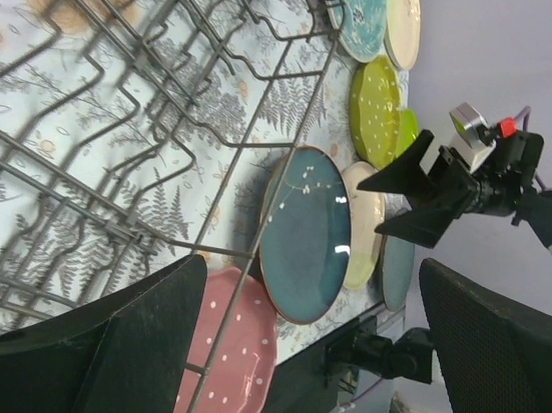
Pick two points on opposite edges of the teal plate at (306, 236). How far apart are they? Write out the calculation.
Physical span ~ 20.8 cm
Opposite edges: (305, 147), (305, 323)
Span in the image = 323 - 147 = 176 px
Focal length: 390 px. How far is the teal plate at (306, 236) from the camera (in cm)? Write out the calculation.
Distance = focal length * physical span / span in the image = 390 * 20.8 / 176 = 46.1 cm
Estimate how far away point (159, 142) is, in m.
0.291
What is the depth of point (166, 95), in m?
0.313
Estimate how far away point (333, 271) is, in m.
0.543
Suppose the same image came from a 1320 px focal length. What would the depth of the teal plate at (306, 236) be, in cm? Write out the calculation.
Distance = focal length * physical span / span in the image = 1320 * 20.8 / 176 = 156.0 cm
